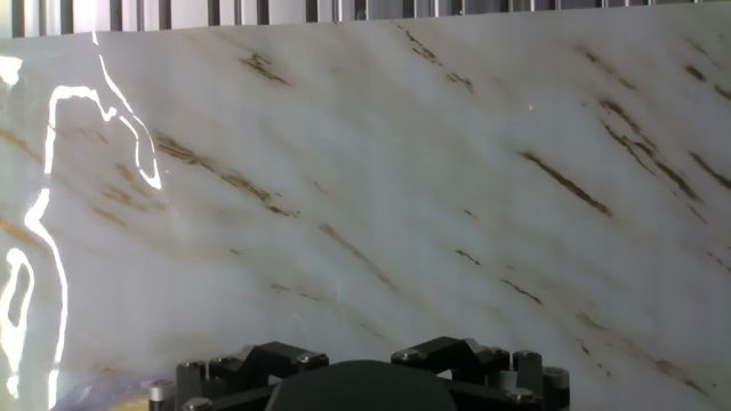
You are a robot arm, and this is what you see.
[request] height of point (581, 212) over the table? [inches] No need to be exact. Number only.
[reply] 0
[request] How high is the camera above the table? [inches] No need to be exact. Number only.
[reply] 17
